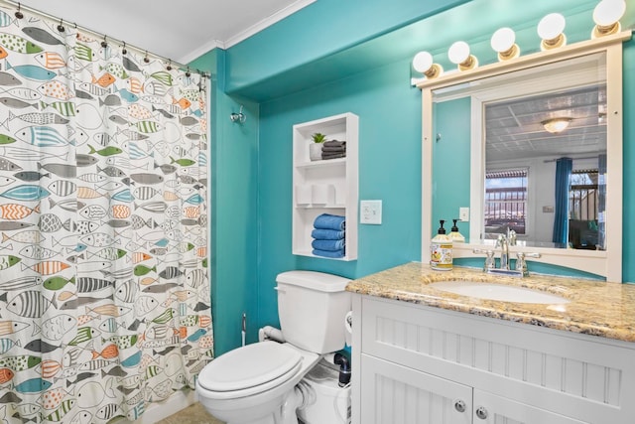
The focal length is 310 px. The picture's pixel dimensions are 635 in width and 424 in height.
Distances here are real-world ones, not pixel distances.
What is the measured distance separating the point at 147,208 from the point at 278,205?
0.82 metres

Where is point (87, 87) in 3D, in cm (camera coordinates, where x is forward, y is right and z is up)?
(155, -114, 61)

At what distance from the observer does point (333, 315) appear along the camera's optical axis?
1669 millimetres

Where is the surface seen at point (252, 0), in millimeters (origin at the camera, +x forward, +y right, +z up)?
(1647, -341, 1110)

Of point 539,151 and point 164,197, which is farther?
point 164,197

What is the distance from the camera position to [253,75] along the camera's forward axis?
1.91 metres

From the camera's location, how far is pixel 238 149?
86.6 inches

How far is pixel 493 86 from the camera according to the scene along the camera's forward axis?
1.41 m

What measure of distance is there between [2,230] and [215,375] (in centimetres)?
110

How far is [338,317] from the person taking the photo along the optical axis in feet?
5.52

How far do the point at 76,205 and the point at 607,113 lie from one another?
228cm

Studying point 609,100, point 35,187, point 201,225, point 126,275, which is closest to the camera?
point 609,100

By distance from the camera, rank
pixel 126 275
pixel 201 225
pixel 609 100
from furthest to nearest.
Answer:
1. pixel 201 225
2. pixel 126 275
3. pixel 609 100

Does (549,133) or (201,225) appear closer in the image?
(549,133)

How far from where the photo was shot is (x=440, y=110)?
5.08ft

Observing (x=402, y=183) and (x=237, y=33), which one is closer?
(x=402, y=183)

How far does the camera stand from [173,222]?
1885mm

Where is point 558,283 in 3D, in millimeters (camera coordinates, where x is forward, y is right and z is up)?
(1166, 894, -266)

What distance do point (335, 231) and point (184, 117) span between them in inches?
46.3

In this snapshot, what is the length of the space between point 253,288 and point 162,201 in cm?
90

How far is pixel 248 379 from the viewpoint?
1377 mm

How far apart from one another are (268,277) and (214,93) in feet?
4.30

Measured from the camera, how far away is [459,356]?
98 centimetres
